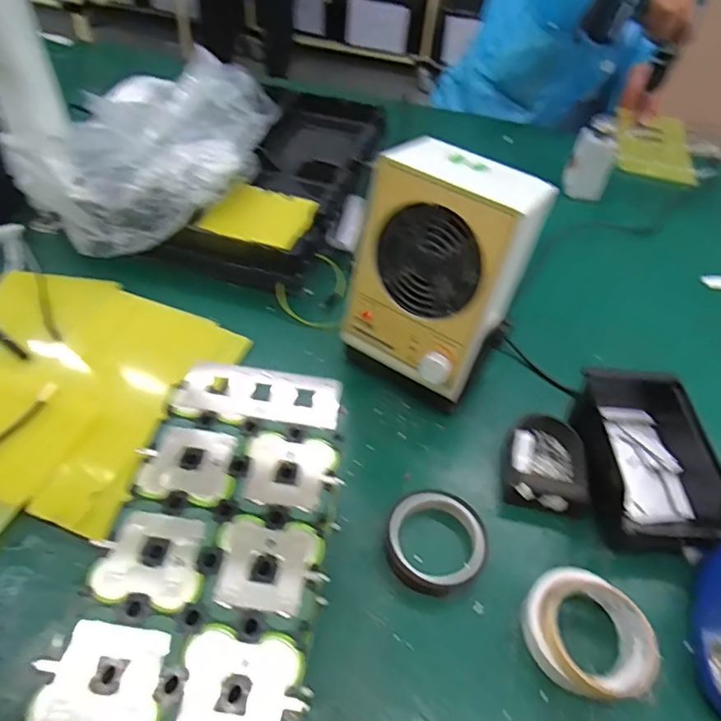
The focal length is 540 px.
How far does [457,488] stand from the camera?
0.555m

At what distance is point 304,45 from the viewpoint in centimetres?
240.0

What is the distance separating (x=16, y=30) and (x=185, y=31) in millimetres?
1900

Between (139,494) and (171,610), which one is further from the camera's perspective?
(139,494)

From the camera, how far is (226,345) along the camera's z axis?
647 mm

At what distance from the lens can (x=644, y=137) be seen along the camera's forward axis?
1060 millimetres

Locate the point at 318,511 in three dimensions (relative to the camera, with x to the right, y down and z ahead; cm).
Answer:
(-2.9, 10.3, 37.1)

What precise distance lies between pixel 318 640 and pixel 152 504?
18.1cm

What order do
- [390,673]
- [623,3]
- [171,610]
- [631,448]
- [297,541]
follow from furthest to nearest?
[623,3] → [631,448] → [390,673] → [297,541] → [171,610]

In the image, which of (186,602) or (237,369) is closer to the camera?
(186,602)

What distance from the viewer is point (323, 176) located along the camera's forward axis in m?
0.803

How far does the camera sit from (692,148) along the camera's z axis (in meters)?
1.026

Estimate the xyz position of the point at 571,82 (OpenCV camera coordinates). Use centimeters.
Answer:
(40.9, -53.8, 105.1)

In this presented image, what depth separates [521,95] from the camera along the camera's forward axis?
105.3cm

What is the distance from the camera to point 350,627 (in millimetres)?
447

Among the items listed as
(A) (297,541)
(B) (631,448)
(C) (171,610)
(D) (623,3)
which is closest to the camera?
(C) (171,610)

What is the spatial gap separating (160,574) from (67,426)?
0.263 m

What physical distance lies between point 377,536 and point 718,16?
2.718m

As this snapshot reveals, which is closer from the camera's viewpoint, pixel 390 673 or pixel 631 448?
pixel 390 673

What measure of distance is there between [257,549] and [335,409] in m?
0.127

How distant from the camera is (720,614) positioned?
1.478ft

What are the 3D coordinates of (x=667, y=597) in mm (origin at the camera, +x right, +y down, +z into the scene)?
(277, 214, 490)

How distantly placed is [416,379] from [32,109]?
593 millimetres
